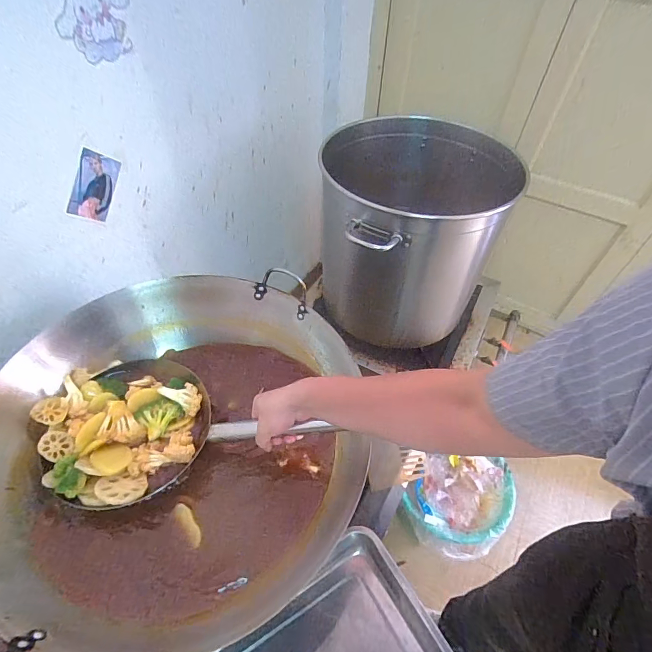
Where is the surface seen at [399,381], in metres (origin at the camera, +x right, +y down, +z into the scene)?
(0.086, 0.065, 0.449)

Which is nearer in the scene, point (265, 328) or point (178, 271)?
point (265, 328)

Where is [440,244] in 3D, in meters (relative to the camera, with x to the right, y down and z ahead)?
(0.245, -0.174, 0.820)

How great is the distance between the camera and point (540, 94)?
0.90 meters

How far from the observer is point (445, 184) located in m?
1.09

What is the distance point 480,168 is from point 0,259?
1092 millimetres

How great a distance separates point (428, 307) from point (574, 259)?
35.17 inches

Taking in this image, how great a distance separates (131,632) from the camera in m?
0.44

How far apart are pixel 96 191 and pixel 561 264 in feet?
5.18

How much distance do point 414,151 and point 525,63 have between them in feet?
0.99

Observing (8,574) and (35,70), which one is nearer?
(8,574)

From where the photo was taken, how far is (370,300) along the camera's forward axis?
99.5 centimetres

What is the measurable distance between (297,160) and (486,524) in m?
1.19

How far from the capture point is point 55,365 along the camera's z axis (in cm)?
63.9

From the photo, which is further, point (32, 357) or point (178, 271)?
point (178, 271)

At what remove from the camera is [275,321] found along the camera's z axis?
0.75 metres

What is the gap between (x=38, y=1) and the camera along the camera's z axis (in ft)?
1.73

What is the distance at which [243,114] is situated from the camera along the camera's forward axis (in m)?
1.06

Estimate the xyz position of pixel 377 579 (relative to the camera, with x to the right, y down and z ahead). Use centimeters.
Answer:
(8.0, 39.4, 59.5)

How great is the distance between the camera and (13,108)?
0.57 metres

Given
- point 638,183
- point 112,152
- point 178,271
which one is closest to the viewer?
point 112,152

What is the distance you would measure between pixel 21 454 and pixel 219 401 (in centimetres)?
29.5

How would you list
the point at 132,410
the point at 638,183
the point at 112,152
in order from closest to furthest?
1. the point at 132,410
2. the point at 112,152
3. the point at 638,183
